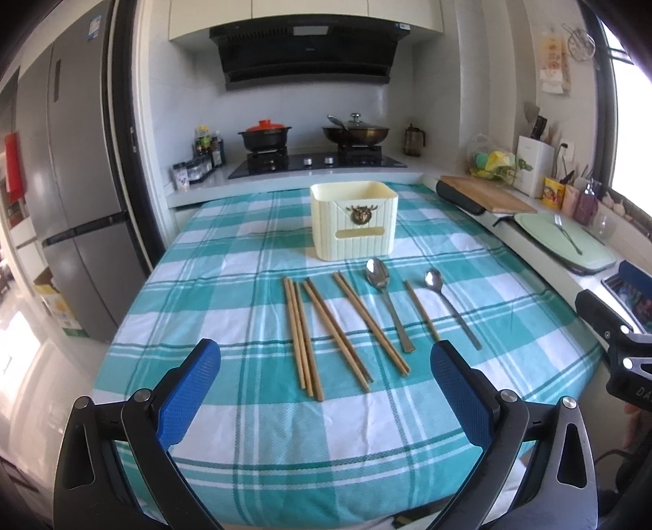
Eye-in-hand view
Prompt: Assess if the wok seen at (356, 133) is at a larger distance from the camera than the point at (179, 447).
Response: yes

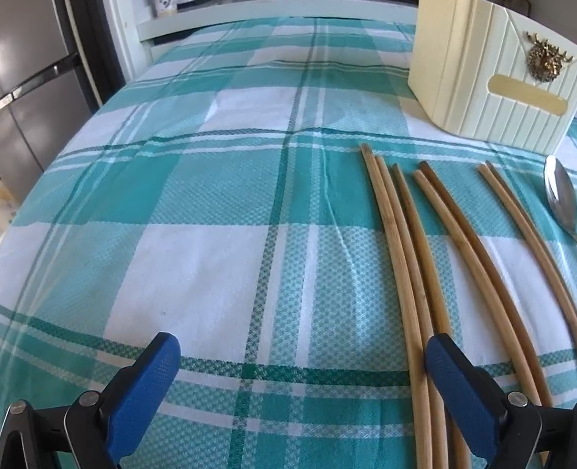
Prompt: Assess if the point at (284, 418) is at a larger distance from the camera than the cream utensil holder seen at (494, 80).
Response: no

